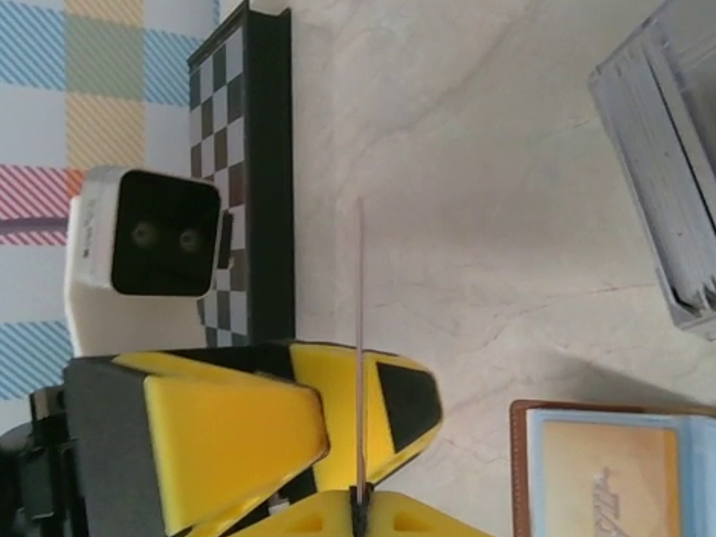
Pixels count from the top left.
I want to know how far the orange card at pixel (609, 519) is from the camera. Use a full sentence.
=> The distance between the lens and the orange card at pixel (609, 519) is 25.1 centimeters.
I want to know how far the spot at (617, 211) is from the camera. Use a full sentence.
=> The distance between the lens and the spot at (617, 211) is 27.4 centimeters.
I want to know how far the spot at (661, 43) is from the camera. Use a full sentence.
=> The distance between the lens and the spot at (661, 43) is 19.9 centimeters.
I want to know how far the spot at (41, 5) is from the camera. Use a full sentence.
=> The distance between the lens and the spot at (41, 5) is 67.2 centimeters.
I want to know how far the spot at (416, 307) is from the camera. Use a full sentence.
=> The distance between the lens and the spot at (416, 307) is 40.1 centimeters.
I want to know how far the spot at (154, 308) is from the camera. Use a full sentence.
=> The distance between the lens and the spot at (154, 308) is 20.5 centimeters.
